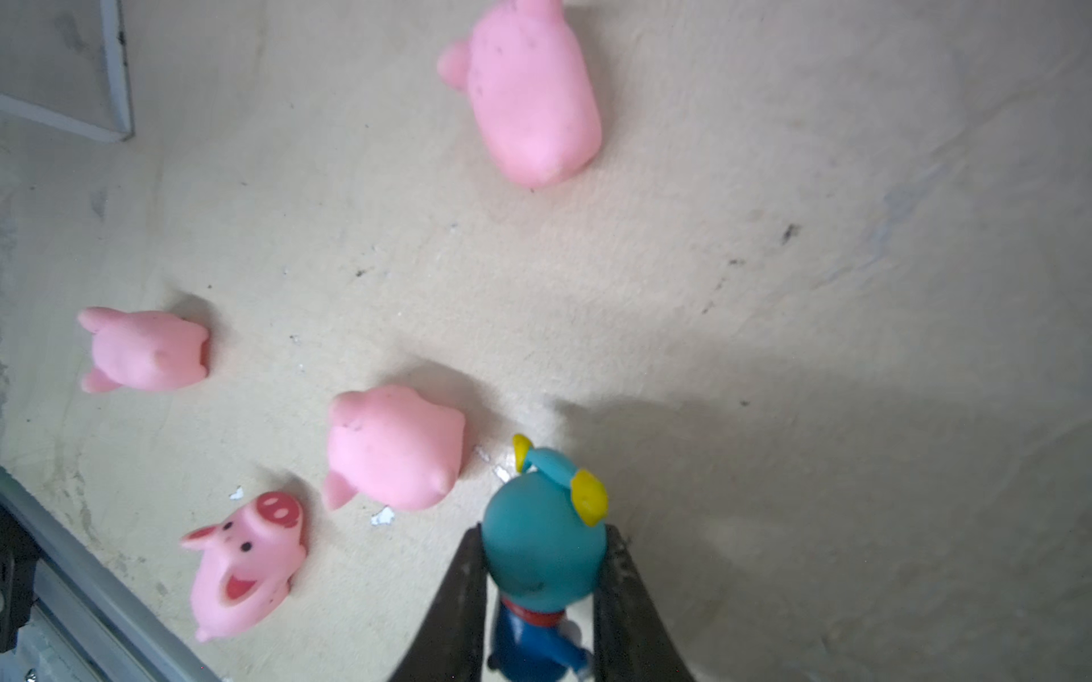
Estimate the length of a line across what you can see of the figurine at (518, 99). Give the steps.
Physical span ≈ 2.8 cm
Opposite edges: (478, 125), (583, 59)
Apparent span = √((583 - 478)² + (125 - 59)²) = 124 px
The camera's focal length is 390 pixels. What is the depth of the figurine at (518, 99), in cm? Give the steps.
Depth = focal length × physical span / apparent span = 390 × 2.8 / 124 = 8.8 cm
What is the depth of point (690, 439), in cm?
10.1
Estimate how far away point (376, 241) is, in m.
0.136
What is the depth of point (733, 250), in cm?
9.6
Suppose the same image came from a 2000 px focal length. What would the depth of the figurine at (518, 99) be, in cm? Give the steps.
Depth = focal length × physical span / apparent span = 2000 × 2.8 / 124 = 45.2 cm
